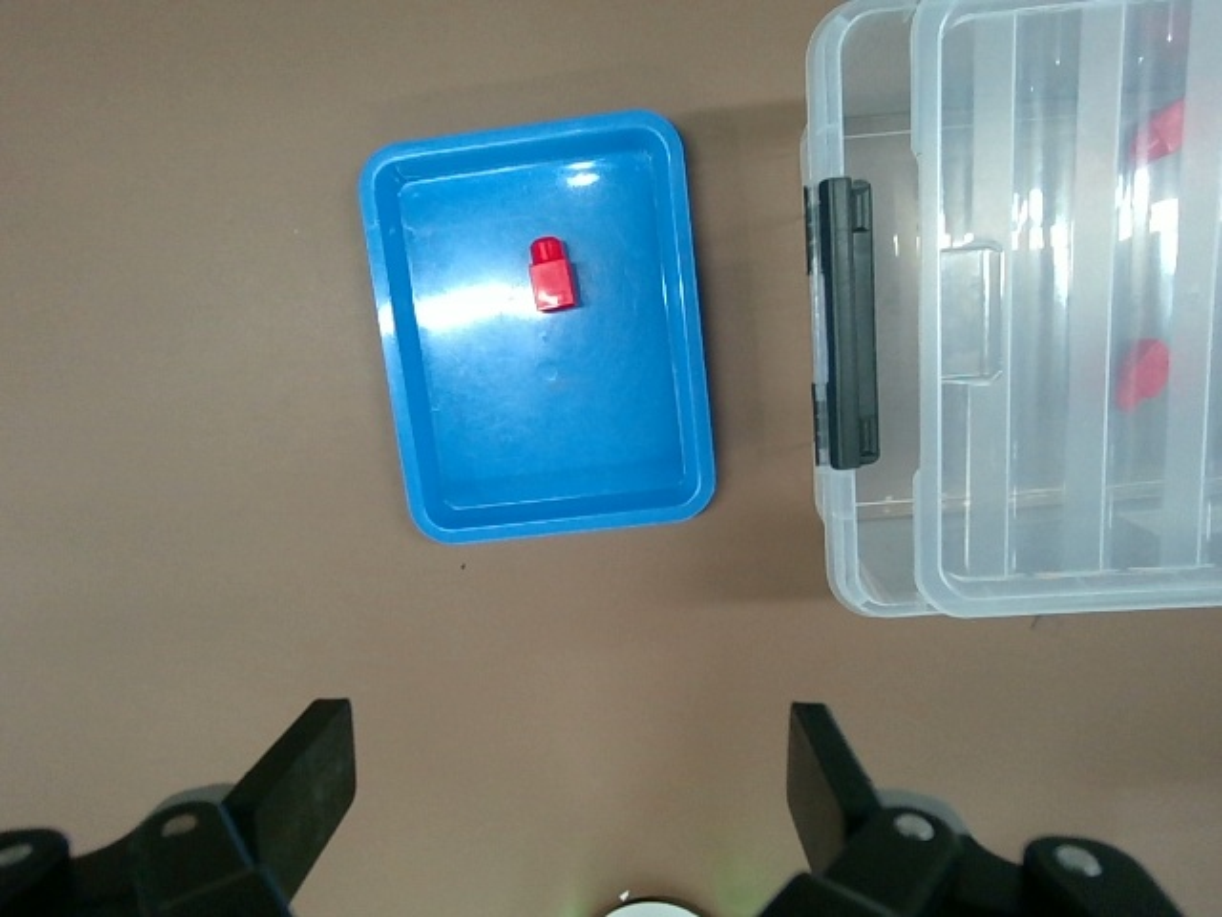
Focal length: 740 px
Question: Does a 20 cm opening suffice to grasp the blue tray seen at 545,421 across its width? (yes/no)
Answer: no

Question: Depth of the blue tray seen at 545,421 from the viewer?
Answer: About 64 cm.

